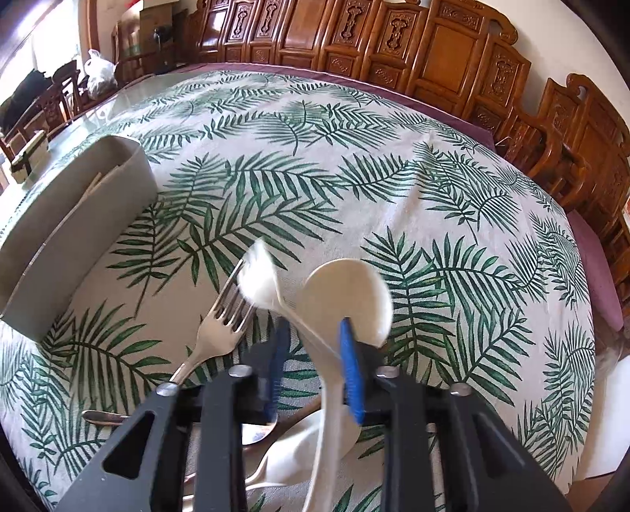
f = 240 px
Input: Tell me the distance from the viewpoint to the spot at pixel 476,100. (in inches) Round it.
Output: Looks like 26 in.
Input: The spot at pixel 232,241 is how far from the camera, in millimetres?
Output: The spot at pixel 232,241 sits about 170 mm away.
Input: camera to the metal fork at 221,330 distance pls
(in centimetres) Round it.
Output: That's 13 cm.
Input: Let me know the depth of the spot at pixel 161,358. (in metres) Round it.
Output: About 0.12 m.
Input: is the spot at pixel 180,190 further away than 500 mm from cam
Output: no
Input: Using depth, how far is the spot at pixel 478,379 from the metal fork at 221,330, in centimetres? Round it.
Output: The distance is about 18 cm.
